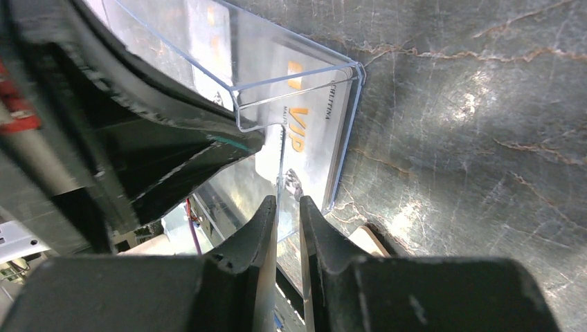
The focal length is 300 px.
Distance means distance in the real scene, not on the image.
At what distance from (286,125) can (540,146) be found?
0.118 m

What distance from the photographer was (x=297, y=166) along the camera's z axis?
186 mm

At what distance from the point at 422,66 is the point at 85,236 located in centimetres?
14.2

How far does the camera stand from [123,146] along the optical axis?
11.8cm

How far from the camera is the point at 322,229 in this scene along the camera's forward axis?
0.320ft

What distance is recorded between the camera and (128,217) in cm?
13.2

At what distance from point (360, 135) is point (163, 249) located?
3.007 ft

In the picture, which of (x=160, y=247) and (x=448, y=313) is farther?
(x=160, y=247)

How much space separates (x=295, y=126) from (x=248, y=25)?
7.2cm

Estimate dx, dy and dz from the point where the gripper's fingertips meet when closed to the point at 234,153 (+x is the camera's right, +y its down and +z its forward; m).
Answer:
(-0.031, -0.025, 0.018)

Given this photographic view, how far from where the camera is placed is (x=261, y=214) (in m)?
0.114

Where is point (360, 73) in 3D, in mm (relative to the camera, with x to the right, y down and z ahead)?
(30, -40, 129)

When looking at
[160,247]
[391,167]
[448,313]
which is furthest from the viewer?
[160,247]

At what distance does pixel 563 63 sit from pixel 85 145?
0.142m

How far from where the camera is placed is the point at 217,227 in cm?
39.5

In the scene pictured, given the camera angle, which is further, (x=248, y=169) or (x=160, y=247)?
(x=160, y=247)

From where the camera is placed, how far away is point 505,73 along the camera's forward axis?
8.7 centimetres

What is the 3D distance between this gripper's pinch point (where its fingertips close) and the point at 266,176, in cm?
8.8

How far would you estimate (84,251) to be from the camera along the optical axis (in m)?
0.117

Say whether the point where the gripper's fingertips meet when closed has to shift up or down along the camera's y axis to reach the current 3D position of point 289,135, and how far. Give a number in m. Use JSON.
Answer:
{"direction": "up", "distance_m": 0.036}

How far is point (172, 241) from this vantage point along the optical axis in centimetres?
86.9

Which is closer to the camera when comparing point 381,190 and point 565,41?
point 565,41

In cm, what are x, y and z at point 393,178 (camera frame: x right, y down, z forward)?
(4.6, 0.5, 13.4)

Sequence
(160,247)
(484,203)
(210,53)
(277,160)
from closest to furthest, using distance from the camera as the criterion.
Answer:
1. (484,203)
2. (277,160)
3. (210,53)
4. (160,247)

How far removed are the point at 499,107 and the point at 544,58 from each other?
17 mm

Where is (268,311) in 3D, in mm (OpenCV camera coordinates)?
(-7, 40, 83)

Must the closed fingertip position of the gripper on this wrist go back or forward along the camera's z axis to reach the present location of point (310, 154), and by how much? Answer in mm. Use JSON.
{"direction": "forward", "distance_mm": 21}
